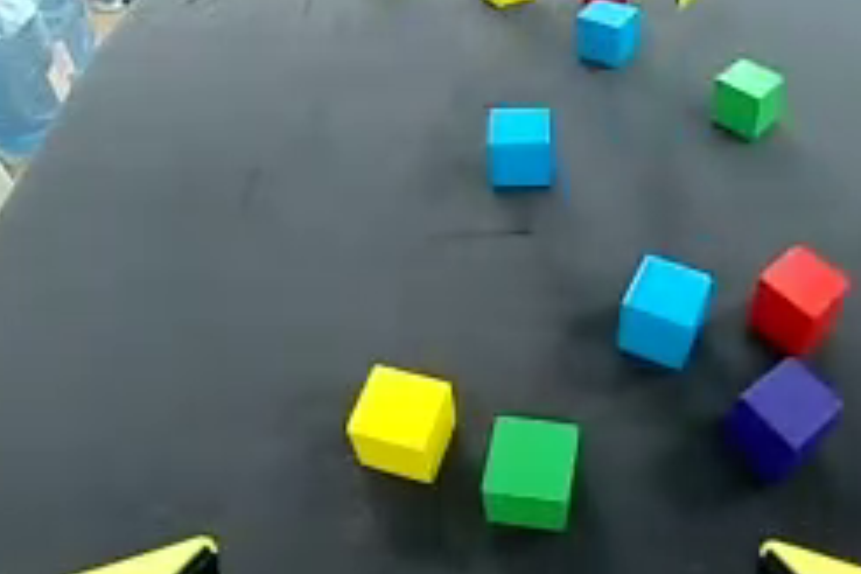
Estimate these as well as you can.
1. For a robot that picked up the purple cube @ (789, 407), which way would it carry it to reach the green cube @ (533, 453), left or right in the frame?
Left.
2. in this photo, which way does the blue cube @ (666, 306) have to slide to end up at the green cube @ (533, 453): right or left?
Left.
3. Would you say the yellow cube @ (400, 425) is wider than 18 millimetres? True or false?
True.
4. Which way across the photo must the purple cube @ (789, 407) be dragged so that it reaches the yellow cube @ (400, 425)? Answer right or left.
Left.
